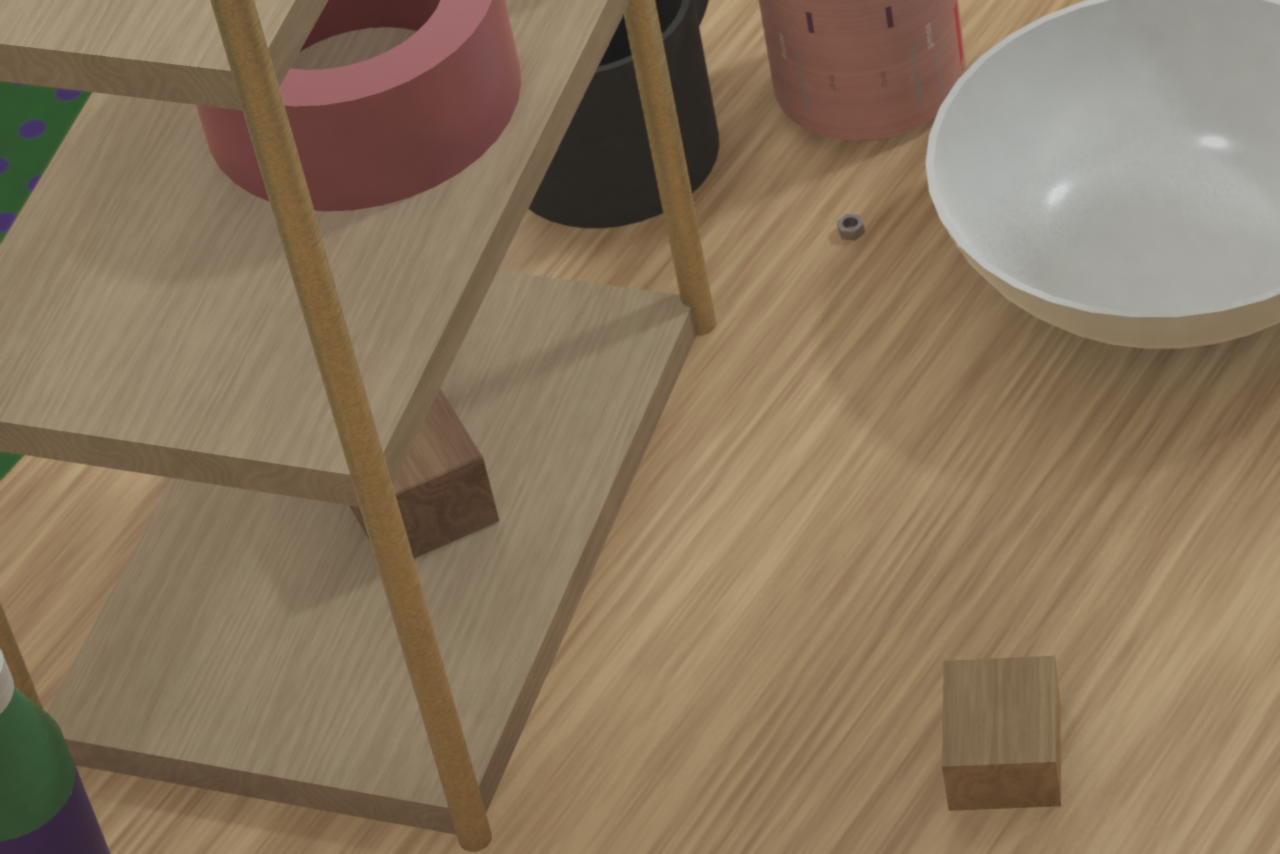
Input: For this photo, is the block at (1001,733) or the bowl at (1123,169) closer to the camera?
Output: The block.
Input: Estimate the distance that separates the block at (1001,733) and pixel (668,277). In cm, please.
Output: Best guess: 29 cm.
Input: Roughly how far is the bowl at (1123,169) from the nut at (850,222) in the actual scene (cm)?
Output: I'd say 11 cm.
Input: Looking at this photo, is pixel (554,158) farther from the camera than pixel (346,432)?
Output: yes
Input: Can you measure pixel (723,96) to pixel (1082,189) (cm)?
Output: I'd say 16 cm.
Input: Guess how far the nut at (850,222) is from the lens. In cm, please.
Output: Roughly 159 cm from the viewpoint.
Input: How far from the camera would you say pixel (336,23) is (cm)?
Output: I'd say 142 cm.
